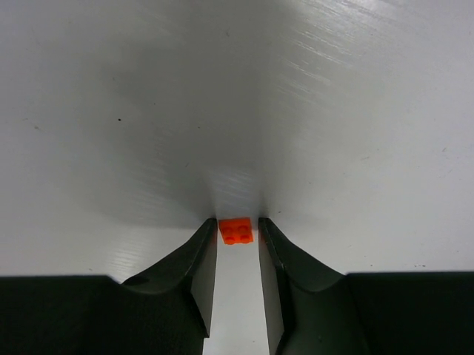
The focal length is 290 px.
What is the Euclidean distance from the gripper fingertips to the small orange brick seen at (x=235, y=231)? 0.005 m
